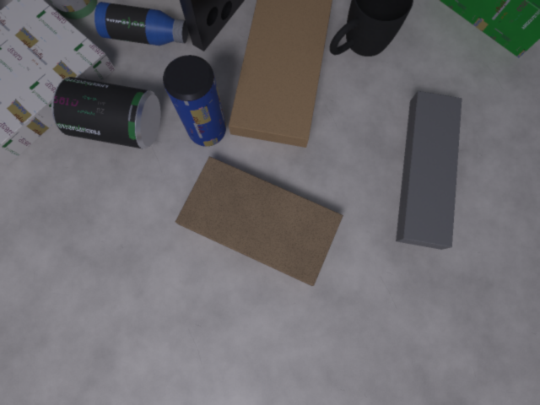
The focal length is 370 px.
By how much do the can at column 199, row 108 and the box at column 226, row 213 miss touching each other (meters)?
0.021 meters

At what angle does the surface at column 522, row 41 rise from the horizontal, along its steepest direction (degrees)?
90°

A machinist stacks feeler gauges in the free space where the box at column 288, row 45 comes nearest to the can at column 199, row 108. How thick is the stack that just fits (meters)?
0.006 meters

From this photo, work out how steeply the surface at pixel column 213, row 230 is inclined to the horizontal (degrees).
0°

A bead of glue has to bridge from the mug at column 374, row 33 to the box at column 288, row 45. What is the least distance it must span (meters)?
0.009 meters

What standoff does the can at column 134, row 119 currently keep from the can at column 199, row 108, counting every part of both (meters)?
0.037 meters

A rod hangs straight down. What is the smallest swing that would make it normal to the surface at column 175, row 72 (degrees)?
0°

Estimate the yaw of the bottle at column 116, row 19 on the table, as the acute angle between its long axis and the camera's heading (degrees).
84°

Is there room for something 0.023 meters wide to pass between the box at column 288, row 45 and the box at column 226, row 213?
yes

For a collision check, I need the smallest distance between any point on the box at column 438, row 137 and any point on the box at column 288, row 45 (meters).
0.133 meters

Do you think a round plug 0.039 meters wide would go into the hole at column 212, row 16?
no

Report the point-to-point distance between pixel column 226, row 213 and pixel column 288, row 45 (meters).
0.247 meters

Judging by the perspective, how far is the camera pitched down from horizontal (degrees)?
77°

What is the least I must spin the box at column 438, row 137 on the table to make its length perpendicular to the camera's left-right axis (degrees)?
7°

